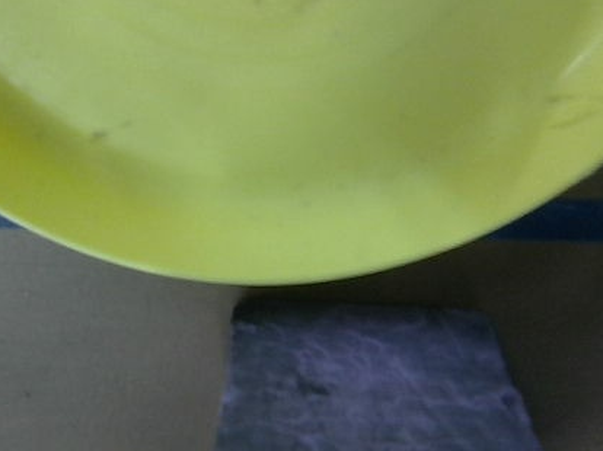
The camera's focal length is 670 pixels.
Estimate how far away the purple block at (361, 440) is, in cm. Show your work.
Actual size: about 5.7 cm
Opposite edges: (217, 440), (535, 440)
Size in pixels = 535 - 217 = 318 px
Depth = focal length * actual size / size in pixels = 670 * 5.7 / 318 = 12.0 cm
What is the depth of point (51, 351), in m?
0.172
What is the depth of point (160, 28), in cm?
13.6
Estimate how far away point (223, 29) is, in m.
0.136
